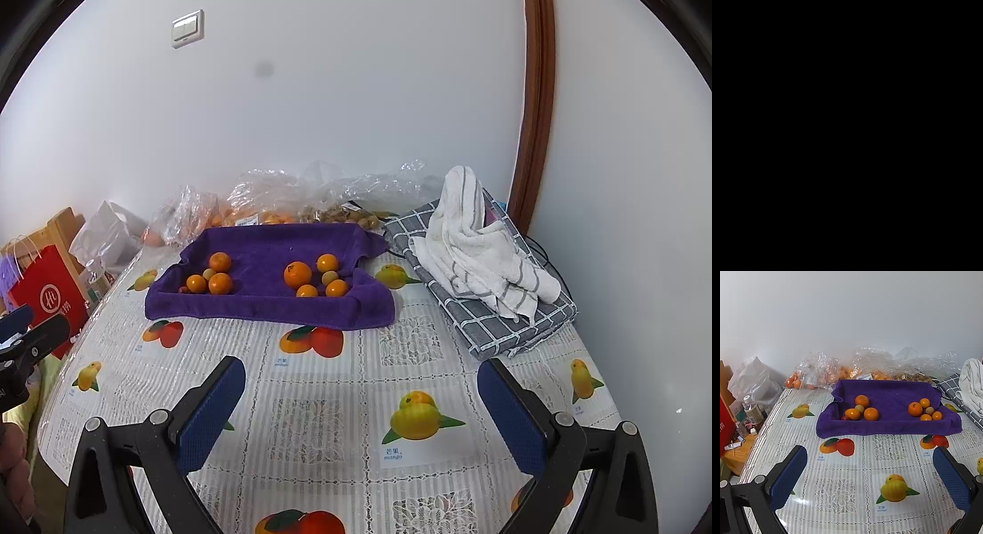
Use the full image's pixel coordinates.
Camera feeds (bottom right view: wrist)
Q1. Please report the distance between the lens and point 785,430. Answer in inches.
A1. 15.5 inches from the camera.

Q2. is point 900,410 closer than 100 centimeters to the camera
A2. yes

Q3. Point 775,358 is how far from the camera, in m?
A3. The camera is 0.643 meters from point 775,358.

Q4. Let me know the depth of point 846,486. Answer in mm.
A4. Maybe 266 millimeters.

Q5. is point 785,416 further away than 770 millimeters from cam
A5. no

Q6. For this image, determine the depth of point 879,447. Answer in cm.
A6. It's about 34.1 centimeters away.

